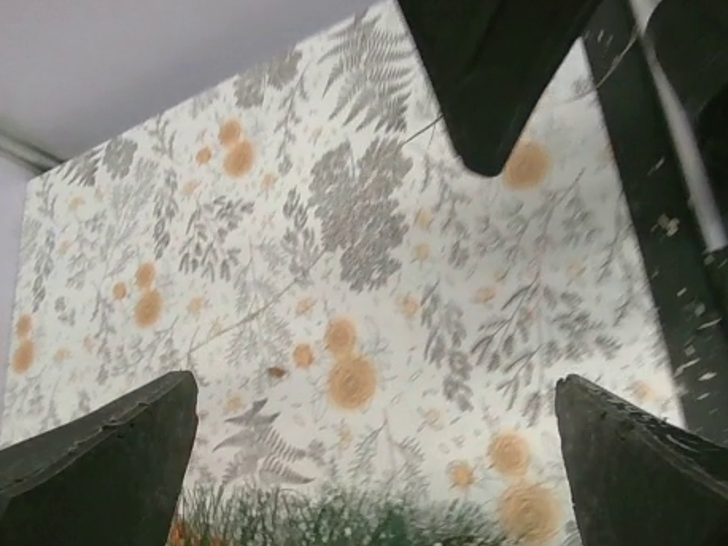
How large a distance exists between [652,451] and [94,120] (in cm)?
84.3

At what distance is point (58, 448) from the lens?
95 mm

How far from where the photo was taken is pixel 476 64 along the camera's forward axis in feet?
0.587

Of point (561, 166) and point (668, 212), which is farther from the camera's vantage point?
point (561, 166)

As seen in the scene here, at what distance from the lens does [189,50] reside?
71.8 centimetres

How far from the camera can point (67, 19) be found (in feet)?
2.191

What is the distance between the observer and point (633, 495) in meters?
0.101

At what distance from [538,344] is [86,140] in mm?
676

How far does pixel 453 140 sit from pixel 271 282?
40.4cm

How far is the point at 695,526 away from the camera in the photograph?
0.265 feet

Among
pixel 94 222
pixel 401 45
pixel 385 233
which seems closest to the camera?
pixel 385 233

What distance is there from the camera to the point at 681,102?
1.096 feet

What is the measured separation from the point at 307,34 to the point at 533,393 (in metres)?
0.484

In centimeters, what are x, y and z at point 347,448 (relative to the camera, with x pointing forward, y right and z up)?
(48.6, -1.3, -13.9)

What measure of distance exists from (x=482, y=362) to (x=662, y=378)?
0.123m

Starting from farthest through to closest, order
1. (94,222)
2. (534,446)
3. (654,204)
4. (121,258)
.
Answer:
(94,222)
(121,258)
(654,204)
(534,446)

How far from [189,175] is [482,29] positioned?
559 millimetres

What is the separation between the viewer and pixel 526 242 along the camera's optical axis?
468 millimetres

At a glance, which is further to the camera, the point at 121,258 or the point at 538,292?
the point at 121,258

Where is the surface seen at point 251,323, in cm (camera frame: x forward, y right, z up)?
(57.5, -10.3, -4.8)

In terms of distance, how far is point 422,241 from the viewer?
20.21 inches

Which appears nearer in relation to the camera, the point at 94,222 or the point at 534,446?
the point at 534,446

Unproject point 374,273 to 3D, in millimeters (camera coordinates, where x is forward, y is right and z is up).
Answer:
(526, 9, -1)
